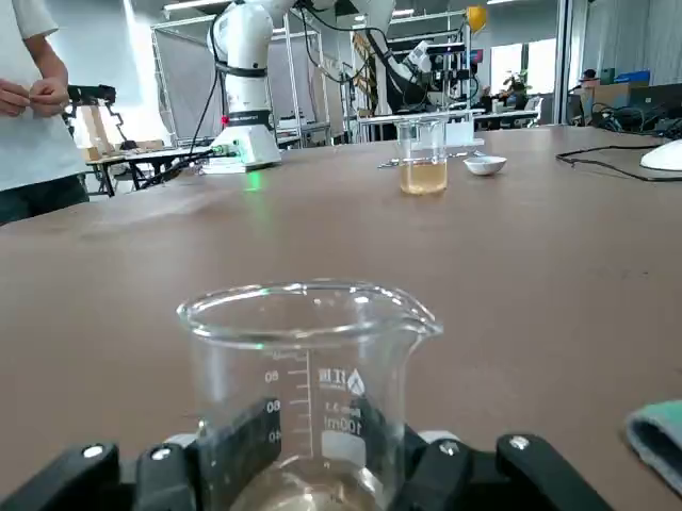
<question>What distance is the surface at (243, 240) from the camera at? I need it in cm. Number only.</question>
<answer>45.5</answer>
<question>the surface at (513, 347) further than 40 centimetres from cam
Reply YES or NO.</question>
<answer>NO</answer>
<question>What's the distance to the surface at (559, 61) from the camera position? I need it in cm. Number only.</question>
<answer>149.8</answer>
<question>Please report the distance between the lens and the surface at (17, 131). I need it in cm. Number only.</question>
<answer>103.9</answer>
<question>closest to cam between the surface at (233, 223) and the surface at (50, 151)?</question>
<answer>surface at (233, 223)</answer>
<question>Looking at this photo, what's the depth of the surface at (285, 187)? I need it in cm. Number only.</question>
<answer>77.8</answer>
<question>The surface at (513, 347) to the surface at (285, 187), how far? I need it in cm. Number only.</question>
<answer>62.7</answer>
